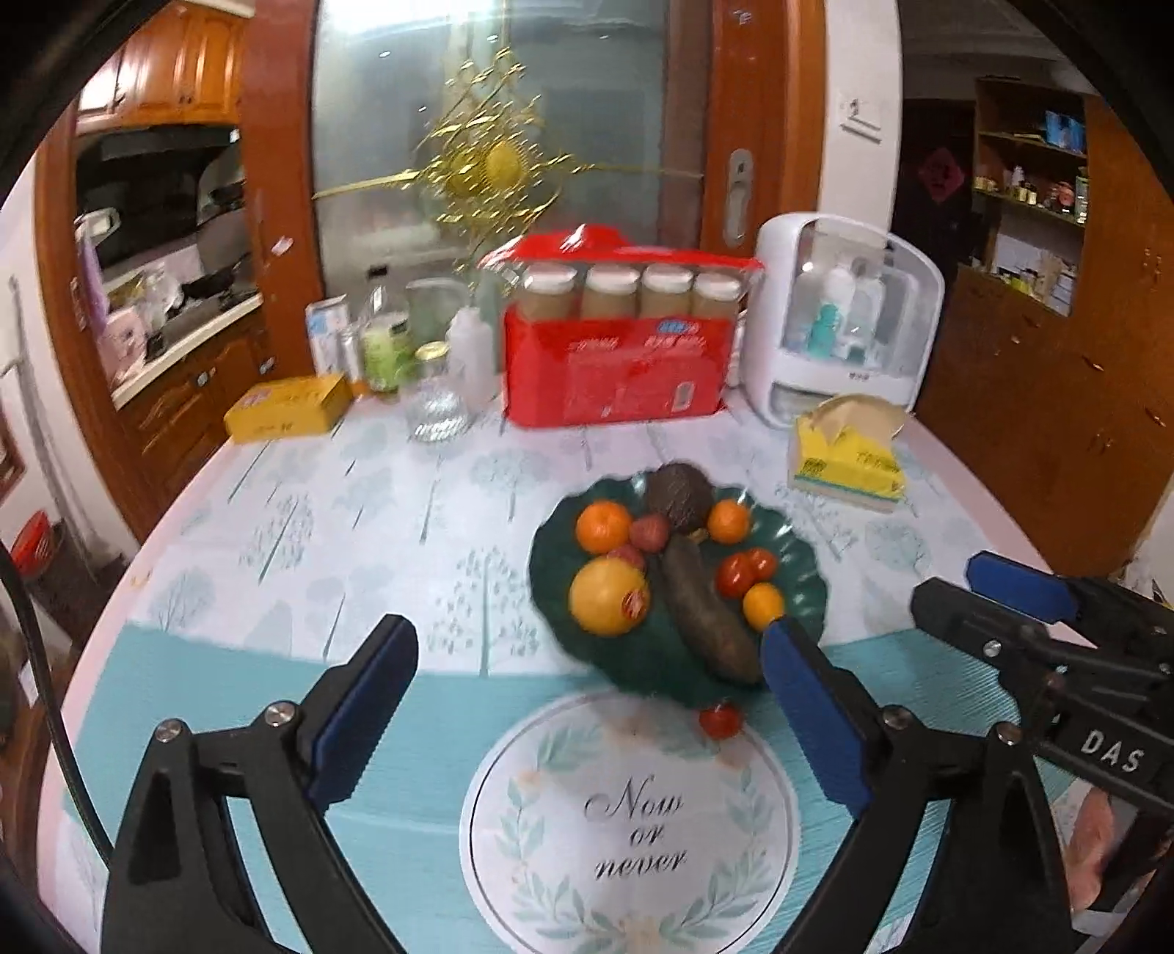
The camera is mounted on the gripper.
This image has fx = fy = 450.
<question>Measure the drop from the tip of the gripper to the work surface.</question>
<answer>approximately 17.3 cm</answer>
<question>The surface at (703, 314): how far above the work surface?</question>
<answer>approximately 14.7 cm</answer>
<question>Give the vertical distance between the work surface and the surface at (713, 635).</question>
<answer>approximately 3.6 cm</answer>
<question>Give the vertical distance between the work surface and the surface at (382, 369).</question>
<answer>approximately 5.5 cm</answer>
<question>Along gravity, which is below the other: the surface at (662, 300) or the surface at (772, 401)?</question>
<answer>the surface at (772, 401)</answer>
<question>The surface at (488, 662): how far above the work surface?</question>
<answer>approximately 0.0 cm</answer>
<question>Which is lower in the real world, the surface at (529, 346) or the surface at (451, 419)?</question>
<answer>the surface at (451, 419)</answer>
